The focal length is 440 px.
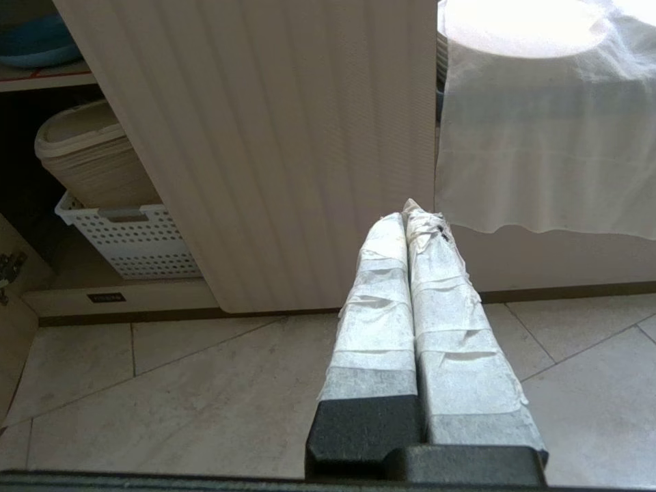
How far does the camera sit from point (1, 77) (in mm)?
705

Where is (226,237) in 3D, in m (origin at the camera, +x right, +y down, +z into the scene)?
(-0.164, -0.014, 0.737)

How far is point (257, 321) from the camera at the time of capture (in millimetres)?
918

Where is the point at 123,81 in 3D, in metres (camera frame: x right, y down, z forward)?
(-0.246, -0.198, 0.551)

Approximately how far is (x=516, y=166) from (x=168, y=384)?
72.5cm

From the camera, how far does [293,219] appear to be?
70.0 cm

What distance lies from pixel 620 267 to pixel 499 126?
1.337 feet

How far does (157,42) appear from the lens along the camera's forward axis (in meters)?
0.51

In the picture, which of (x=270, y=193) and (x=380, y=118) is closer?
(x=380, y=118)

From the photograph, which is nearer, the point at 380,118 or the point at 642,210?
the point at 380,118

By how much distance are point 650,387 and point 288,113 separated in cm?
72.2

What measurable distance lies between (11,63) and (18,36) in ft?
0.42

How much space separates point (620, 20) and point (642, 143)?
17.4cm

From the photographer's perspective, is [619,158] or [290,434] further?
[290,434]

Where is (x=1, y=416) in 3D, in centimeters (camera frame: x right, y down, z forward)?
(-61.0, 32.0, 87.3)

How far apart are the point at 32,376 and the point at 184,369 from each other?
31.2 centimetres

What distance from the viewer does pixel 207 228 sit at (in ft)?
2.38

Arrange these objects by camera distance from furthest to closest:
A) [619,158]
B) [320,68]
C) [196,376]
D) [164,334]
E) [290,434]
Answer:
[164,334] → [196,376] → [290,434] → [619,158] → [320,68]

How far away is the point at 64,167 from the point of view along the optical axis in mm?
765

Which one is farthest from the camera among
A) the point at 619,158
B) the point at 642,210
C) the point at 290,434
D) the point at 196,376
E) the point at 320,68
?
the point at 196,376

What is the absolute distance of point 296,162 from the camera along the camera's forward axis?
623mm

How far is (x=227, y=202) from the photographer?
0.68 meters

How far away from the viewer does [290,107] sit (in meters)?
0.56
